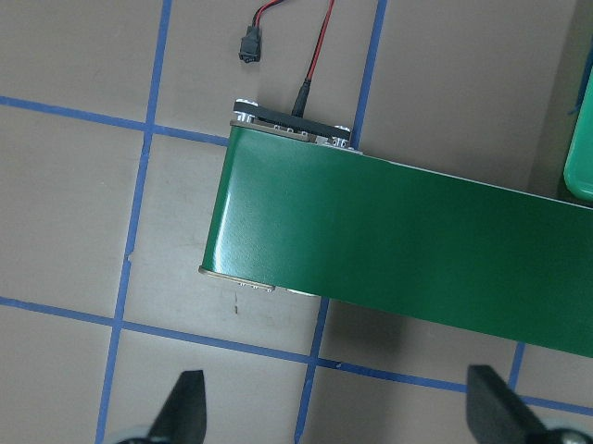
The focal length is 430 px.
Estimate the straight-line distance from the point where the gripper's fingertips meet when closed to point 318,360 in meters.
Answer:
0.372

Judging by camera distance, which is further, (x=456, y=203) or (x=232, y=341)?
(x=232, y=341)

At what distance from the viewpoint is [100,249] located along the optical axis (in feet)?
1.677

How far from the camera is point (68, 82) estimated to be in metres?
0.498

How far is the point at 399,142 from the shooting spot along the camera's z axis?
495 mm

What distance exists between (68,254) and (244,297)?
0.710 ft

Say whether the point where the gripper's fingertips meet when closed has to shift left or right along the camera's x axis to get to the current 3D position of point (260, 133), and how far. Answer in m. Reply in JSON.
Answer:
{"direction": "left", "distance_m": 0.050}

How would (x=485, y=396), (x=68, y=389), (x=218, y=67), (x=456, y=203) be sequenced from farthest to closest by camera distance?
1. (x=68, y=389)
2. (x=218, y=67)
3. (x=456, y=203)
4. (x=485, y=396)

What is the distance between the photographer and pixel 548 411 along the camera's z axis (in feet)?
1.692

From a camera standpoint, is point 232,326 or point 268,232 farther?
point 232,326

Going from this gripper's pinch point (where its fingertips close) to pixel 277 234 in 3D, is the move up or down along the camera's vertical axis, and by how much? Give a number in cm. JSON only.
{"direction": "up", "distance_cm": 4.7}

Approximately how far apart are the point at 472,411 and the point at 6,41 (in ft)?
1.964

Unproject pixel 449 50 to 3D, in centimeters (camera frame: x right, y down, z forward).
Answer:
(17.1, -19.7, 48.7)

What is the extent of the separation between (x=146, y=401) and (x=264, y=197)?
30.3 centimetres

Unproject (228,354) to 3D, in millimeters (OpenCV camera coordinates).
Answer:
(-85, 158, 518)

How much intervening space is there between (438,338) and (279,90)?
1.138ft

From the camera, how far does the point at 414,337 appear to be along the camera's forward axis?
512 millimetres

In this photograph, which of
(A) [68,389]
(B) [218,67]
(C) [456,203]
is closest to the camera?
(C) [456,203]

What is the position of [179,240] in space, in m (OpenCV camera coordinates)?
(-0.142, 0.020, 0.509)

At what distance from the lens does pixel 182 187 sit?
0.504m

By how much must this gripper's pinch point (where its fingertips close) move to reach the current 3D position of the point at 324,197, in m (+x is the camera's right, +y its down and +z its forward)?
(0.013, -0.084, 0.270)

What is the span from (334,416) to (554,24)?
52.3 centimetres

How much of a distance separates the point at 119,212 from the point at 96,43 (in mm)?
197

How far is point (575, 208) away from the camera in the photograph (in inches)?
16.74

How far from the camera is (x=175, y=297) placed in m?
0.514

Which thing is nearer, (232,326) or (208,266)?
(208,266)

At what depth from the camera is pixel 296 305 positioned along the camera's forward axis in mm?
512
